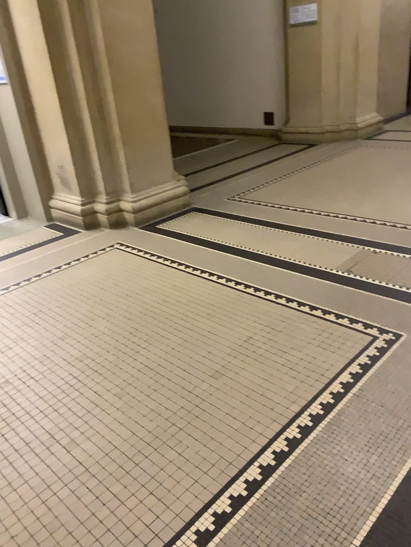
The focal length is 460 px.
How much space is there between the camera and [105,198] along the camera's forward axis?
13.8ft

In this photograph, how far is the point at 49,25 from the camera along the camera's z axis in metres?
3.68

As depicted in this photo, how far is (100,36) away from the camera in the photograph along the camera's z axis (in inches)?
142

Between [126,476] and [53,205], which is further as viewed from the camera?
[53,205]

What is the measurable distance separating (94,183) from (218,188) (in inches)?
53.2

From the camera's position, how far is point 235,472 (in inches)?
59.1

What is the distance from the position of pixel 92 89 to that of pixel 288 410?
318cm

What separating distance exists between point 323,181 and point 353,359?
2957mm

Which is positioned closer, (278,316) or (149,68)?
(278,316)

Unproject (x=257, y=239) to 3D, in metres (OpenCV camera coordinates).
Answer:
(0.41, -0.22, 3.56)

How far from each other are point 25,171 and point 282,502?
404cm

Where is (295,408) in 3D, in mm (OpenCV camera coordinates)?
(370, 574, 1854)

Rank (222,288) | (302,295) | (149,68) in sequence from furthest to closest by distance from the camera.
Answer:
(149,68)
(222,288)
(302,295)

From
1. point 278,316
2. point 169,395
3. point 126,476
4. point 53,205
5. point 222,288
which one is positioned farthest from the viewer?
point 53,205

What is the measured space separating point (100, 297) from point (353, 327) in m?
1.55

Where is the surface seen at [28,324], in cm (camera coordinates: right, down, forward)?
(-105, 34, 269)

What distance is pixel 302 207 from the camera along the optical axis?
4.11 meters

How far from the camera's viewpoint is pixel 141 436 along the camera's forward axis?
5.87 ft

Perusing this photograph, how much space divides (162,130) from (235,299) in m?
2.12

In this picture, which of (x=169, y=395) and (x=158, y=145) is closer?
(x=169, y=395)

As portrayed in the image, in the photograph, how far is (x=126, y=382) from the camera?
2.11 meters

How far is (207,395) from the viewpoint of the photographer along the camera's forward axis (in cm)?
198

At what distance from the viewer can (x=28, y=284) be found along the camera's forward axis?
10.5 ft
